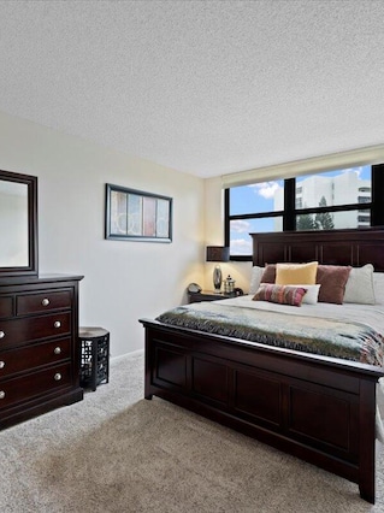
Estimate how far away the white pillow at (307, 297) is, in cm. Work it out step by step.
Edges: (286, 285), (319, 284)
Actual size ≈ 32.6 cm
Size in the image = √((319 − 286)² + (285 − 284)²) = 33 px
Focal length ≈ 330 px
Distance from the camera = focal length × actual size / size in the image = 330 × 32.6 / 33 = 326.0 cm
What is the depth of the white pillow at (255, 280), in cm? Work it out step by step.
Edges: (258, 266), (251, 295)
Actual size ≈ 37.0 cm
Size in the image = √((258 − 251)² + (295 − 266)²) = 30 px
Distance from the camera = focal length × actual size / size in the image = 330 × 37.0 / 30 = 407.0 cm
